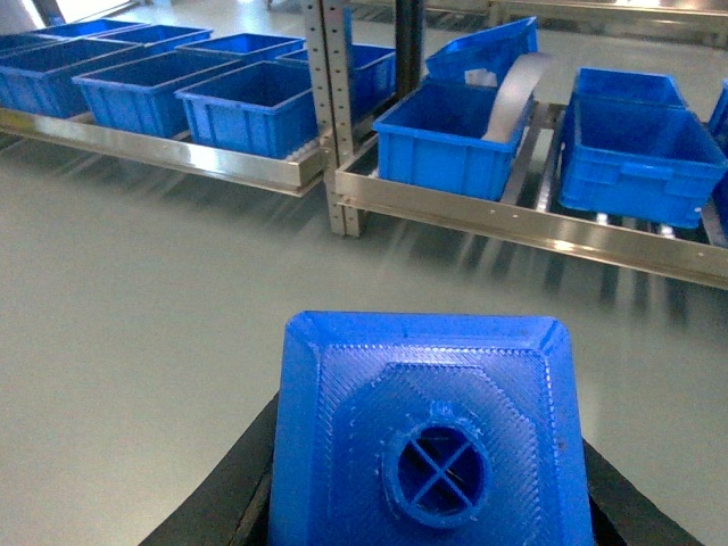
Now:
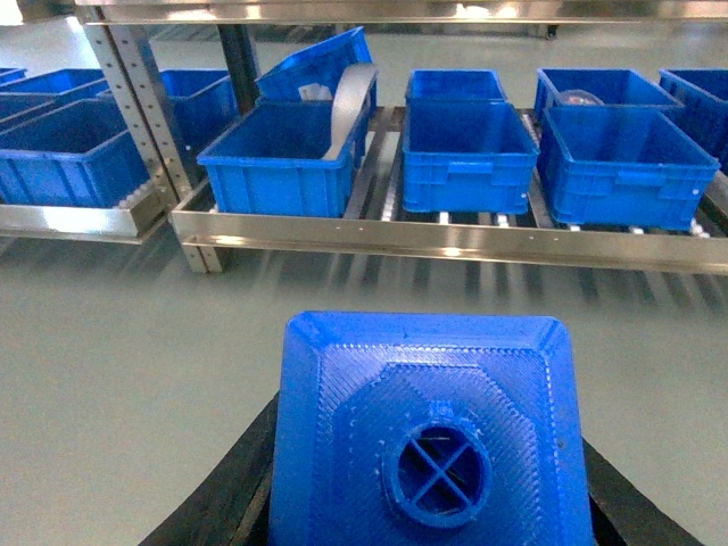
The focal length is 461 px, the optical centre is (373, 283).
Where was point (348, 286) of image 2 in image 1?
[478, 269]
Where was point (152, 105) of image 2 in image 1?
[340, 70]
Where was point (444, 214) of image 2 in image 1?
[602, 215]
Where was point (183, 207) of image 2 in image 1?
[346, 169]
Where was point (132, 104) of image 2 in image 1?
[322, 67]
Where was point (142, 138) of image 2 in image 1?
[322, 99]
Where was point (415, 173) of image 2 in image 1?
[583, 169]
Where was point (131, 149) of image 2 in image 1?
[308, 109]
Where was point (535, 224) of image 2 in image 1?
[707, 241]
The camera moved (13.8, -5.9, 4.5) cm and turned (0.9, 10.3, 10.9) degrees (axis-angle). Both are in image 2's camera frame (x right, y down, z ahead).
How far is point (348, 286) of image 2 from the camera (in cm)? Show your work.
Same point in image 1: (478, 269)
Lens distortion: small
Corrected for the turn = (478, 269) rotated by (-0.9, -10.3, -10.9) degrees = (390, 265)
Disparity in x = 390 - 348 = 42 px
Pixels from centre = 390 - 373 = 17 px
Depth = (focal length * move right - pixels from centre * move ahead) / disparity = (461 * 13.8 - 17 * 4.5) / 42 = (6361.8 - 76.5) / 42 = 6285.3 / 42 = 149.7 cm
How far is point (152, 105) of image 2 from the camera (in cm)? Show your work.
Same point in image 1: (340, 70)
Lens distortion: small
Corrected for the turn = (340, 70) rotated by (-0.9, -10.3, -10.9) degrees = (215, 89)
Disparity in x = 215 - 152 = 63 px
Pixels from centre = 215 - 373 = -158 px
Depth = (focal length * move right - pixels from centre * move ahead) / disparity = (461 * 13.8 - (-158) * 4.5) / 63 = (6361.8 - (-711)) / 63 = 7072.8 / 63 = 112.3 cm
